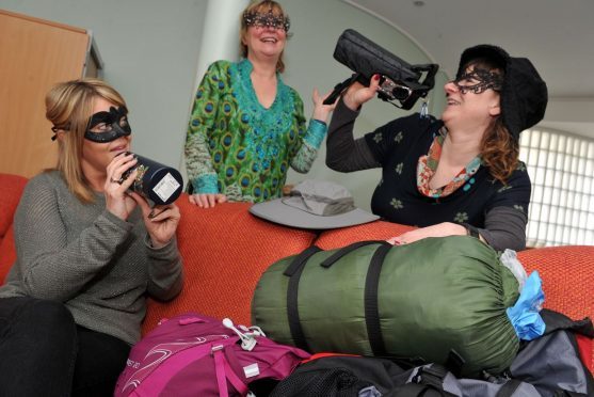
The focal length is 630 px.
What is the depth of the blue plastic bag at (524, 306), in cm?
132.2
